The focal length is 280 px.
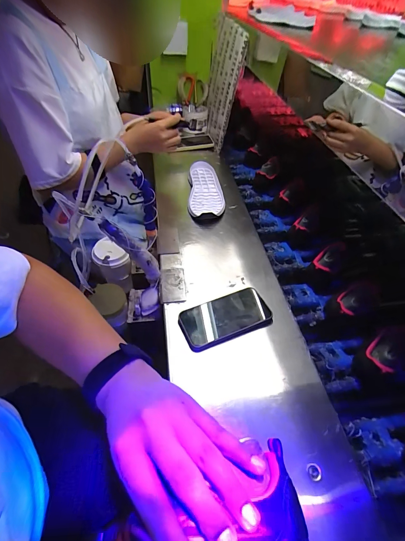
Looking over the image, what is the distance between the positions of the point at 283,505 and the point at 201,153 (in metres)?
1.045

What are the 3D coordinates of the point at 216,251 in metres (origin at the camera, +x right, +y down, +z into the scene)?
(0.033, -0.045, 0.655)

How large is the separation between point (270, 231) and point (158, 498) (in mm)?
692

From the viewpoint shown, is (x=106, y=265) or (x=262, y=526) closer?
(x=262, y=526)

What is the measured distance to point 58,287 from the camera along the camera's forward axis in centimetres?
35.9

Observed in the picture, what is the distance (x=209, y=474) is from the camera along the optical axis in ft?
0.641

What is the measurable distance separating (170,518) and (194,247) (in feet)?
1.729

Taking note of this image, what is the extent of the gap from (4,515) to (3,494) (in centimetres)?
2.0

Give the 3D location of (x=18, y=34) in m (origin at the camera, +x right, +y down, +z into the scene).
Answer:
(-0.330, -0.421, 0.508)

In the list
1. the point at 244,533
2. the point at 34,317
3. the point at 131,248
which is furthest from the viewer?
the point at 131,248

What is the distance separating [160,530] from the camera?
177 mm

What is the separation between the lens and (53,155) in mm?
605

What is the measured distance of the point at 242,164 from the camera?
105.4 cm

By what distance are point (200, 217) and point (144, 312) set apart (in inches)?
11.03

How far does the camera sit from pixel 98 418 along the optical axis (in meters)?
0.458

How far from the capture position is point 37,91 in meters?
0.539

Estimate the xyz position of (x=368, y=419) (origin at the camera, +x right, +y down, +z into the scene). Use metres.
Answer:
(0.266, 0.239, 0.455)

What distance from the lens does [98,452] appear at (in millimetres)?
440

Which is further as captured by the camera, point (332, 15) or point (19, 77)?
point (332, 15)

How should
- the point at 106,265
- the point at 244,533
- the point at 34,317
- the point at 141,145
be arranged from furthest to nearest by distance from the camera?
the point at 141,145 → the point at 106,265 → the point at 34,317 → the point at 244,533

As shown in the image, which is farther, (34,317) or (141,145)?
(141,145)

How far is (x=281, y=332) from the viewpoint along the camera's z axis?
0.519 meters

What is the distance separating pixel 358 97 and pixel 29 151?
3.157 feet
